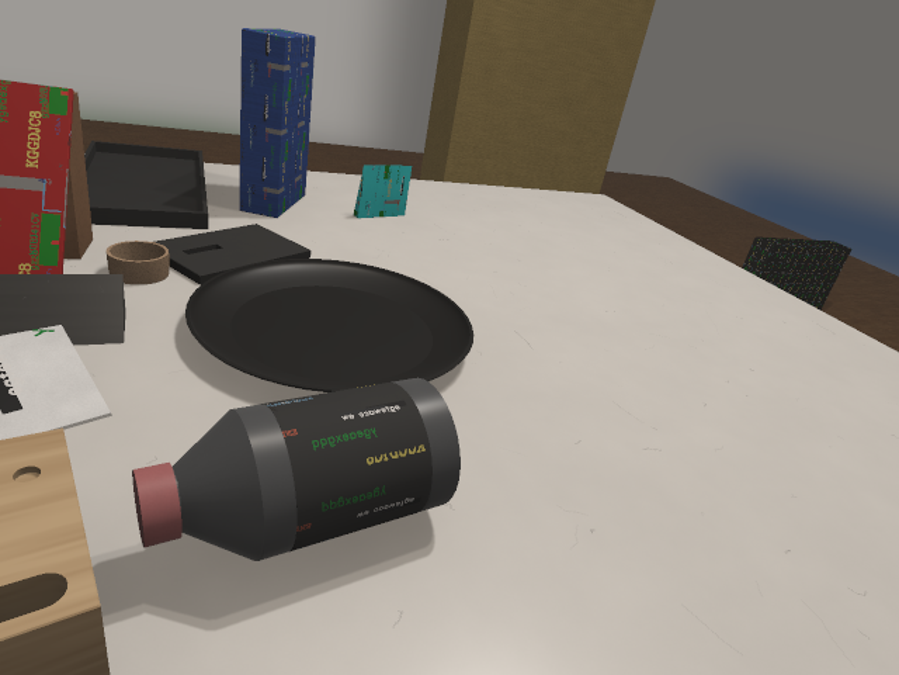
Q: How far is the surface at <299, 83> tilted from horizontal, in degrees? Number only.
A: 90
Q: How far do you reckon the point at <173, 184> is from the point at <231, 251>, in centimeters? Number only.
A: 20.4
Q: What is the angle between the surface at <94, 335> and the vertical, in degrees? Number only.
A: 56
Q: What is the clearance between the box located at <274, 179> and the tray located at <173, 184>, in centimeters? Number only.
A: 3.2
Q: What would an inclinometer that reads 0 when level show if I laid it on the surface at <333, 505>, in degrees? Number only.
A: 78
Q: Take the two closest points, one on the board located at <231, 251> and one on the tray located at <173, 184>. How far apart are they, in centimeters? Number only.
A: 2.3
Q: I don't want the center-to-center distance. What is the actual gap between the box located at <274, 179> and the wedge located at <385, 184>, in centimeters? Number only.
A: 6.8
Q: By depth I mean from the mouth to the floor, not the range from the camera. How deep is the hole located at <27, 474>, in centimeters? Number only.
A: 0.3
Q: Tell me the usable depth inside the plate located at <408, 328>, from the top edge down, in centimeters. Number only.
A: 1.2
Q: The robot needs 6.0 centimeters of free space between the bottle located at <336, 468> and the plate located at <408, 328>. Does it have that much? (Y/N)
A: N
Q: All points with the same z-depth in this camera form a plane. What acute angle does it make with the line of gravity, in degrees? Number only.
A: 27
